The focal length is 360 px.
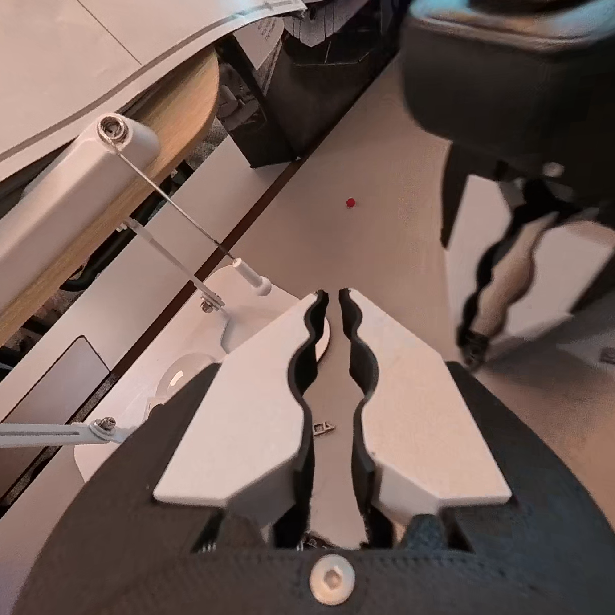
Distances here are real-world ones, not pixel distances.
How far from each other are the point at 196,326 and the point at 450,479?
30.9cm

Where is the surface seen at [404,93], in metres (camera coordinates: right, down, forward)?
(0.023, -0.048, 0.084)

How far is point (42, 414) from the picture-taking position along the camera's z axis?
1.283 ft

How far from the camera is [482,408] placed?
0.251 ft

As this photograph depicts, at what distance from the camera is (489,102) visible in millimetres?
70

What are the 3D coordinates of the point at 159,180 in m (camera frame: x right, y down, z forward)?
(-0.070, -0.061, 0.186)

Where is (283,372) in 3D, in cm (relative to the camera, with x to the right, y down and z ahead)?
(-0.6, 1.7, 9.2)

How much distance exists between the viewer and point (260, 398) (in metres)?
0.08

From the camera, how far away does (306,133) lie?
41.4cm

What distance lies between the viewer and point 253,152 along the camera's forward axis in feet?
1.42

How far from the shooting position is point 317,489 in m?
0.22

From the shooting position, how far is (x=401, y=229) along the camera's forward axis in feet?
0.98

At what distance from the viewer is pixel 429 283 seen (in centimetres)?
26.0

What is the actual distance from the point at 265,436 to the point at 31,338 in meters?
2.26
